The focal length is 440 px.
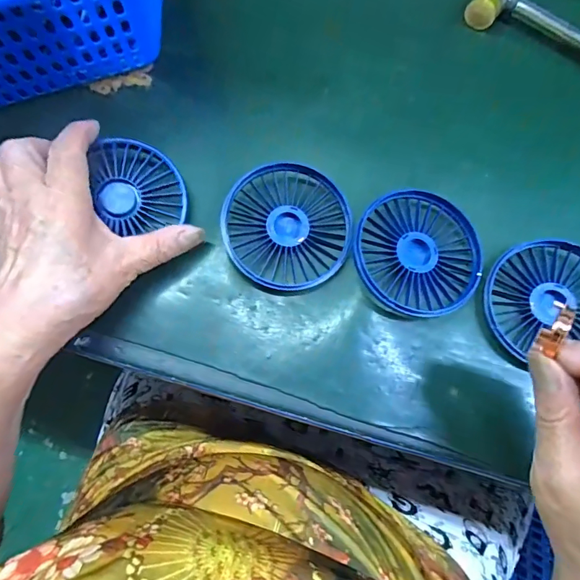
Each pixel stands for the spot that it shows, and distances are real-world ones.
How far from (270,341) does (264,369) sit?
0.019 m

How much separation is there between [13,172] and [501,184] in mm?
333

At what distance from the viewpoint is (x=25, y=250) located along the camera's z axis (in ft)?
0.799

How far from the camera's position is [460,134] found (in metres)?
0.339

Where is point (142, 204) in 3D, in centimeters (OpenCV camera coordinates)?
(-10.0, -5.8, 29.7)

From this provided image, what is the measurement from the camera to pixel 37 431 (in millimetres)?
916

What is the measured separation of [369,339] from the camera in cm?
29.2

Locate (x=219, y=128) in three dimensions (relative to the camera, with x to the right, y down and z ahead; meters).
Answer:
(-0.053, -0.122, 0.331)

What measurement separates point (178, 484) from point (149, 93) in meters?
0.293

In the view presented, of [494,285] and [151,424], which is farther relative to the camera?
[151,424]

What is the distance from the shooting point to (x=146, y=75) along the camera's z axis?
34.2 cm

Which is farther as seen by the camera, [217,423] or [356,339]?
[217,423]

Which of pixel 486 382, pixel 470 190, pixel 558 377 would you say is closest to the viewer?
pixel 558 377

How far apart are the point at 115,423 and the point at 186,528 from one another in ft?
0.942

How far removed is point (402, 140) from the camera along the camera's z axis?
0.337 metres

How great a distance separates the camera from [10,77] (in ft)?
0.970

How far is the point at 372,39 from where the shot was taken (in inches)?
14.43

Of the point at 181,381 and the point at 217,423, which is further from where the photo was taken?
the point at 217,423

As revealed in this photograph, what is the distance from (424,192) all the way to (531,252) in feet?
0.275

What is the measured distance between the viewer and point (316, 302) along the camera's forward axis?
0.985 feet

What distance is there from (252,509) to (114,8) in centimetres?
33.1

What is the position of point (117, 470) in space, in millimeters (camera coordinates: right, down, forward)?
(-166, 174, 423)

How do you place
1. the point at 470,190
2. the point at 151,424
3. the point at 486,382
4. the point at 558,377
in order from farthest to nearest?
the point at 151,424, the point at 470,190, the point at 486,382, the point at 558,377
